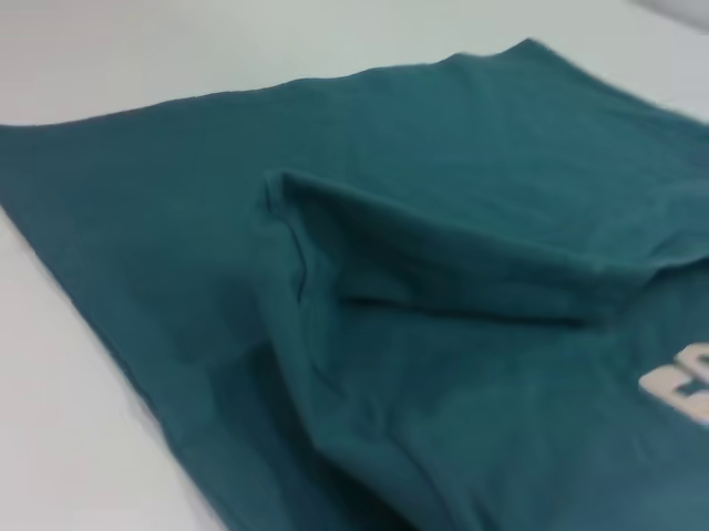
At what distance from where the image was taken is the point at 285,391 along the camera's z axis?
0.938ft

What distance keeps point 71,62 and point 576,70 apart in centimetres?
44.5

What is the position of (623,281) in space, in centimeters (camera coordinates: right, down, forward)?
(14.6, 0.6, 35.9)

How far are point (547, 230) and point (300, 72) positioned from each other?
26.2 centimetres

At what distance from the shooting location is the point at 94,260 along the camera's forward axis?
1.094 feet

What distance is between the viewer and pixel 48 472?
241 millimetres

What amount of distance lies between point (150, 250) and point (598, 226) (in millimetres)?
267

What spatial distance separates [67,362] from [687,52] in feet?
2.367

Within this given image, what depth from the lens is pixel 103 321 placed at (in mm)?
302

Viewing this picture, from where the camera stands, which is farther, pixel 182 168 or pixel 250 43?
pixel 250 43

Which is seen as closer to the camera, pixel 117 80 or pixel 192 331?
pixel 192 331

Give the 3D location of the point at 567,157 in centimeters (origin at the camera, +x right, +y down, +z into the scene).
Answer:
(16.0, -8.2, 49.3)

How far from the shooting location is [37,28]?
568mm

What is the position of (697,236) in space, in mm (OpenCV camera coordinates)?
(218, -21, 425)

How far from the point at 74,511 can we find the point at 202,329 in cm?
9.7

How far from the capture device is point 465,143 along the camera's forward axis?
0.494m

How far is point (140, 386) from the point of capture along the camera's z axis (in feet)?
0.903

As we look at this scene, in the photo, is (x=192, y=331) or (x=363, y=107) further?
(x=363, y=107)

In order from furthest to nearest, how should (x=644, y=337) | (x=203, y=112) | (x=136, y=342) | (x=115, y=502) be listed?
1. (x=203, y=112)
2. (x=644, y=337)
3. (x=136, y=342)
4. (x=115, y=502)

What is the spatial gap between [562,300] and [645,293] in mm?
57

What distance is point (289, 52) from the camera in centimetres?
59.6

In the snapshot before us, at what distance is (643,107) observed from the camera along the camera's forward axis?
0.586 metres

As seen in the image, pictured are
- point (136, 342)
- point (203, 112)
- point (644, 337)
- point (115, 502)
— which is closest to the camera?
point (115, 502)
